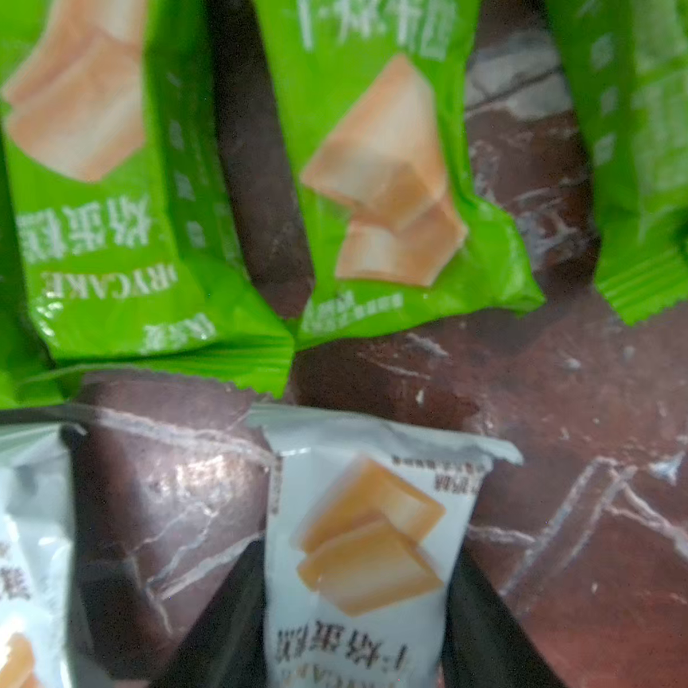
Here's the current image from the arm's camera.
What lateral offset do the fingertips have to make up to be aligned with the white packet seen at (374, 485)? 4 millimeters to the right
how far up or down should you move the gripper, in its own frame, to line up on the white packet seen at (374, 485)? 31 millimeters up
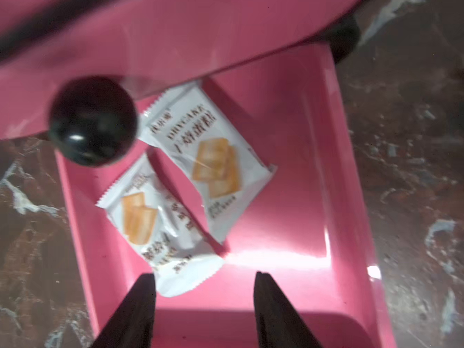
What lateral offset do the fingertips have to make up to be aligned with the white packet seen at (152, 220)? 34 millimeters to the left
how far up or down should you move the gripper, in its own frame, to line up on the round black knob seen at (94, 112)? 65 millimeters up
